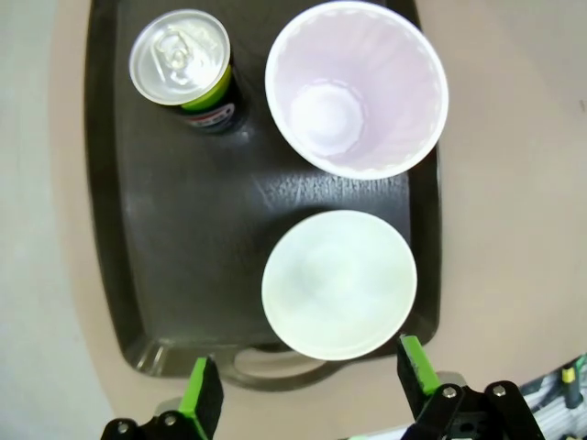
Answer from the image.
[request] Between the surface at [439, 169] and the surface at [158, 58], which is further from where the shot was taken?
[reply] the surface at [439, 169]
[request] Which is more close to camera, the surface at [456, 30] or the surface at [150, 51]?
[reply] the surface at [150, 51]
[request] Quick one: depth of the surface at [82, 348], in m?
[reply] 0.271m
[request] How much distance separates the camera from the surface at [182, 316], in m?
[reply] 0.271m
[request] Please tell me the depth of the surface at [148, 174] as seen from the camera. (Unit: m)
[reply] 0.250m
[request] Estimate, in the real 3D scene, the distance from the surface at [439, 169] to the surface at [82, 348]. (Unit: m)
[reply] 0.386m
